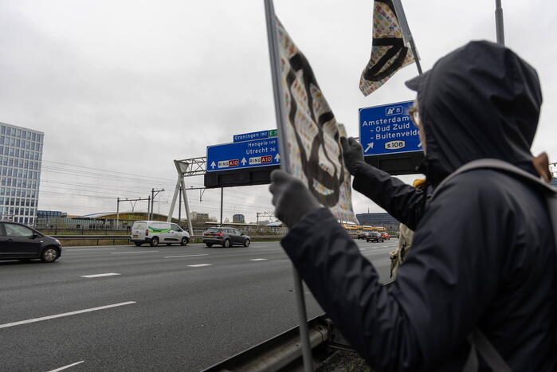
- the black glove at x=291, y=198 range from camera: 40.8 inches
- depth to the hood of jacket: 39.3 inches
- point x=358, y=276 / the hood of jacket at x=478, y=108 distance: 17.8 inches
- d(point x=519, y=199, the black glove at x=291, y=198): 18.8 inches
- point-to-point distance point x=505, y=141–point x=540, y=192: 5.2 inches
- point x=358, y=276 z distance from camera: 36.8 inches
